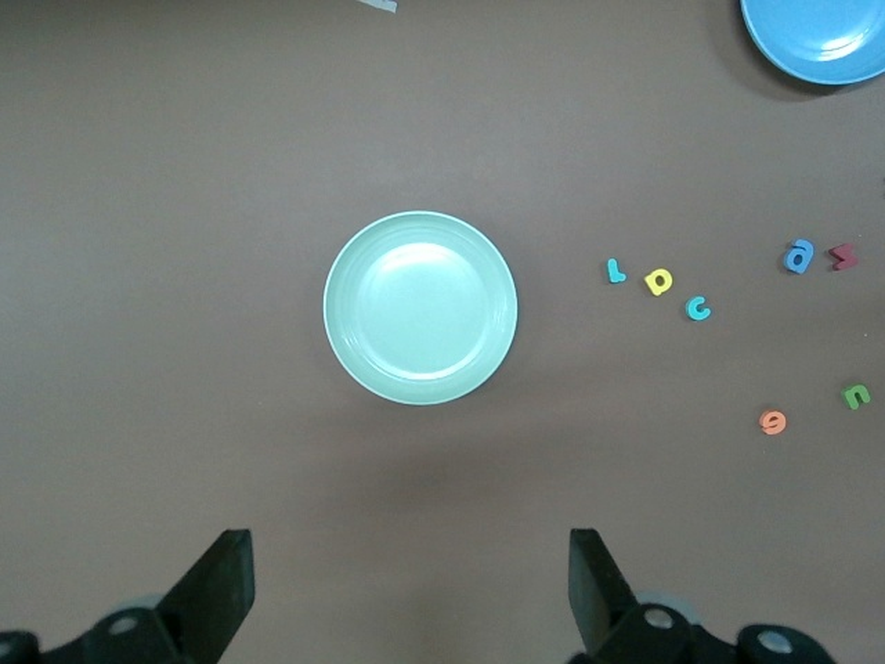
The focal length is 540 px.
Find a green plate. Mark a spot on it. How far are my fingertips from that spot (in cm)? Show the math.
Where the fingertips would meet: pixel (413, 540), depth: about 16.4 cm
Green plate: pixel (419, 300), depth: about 56.2 cm
Ahead = object depth - fingertip depth = 56.2 - 16.4 = 39.8 cm
Right of the fingertips: about -1.8 cm
Down from the fingertips: about -10.1 cm
Straight-line distance = sqrt(ahead^2 + right^2 + down^2) = sqrt(39.8^2 + (-1.8)^2 + (-10.1)^2) = 41.1 cm
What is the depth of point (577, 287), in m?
0.568
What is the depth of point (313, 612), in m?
0.613
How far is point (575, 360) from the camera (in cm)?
57.8
